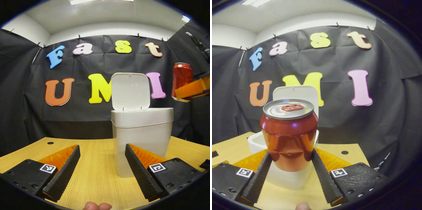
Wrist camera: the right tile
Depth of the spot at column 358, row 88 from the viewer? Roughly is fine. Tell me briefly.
62 cm or so.
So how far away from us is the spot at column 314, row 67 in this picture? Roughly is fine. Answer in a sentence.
It's about 71 cm away.
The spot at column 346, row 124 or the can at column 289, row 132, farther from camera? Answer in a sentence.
The spot at column 346, row 124 is the farther one.
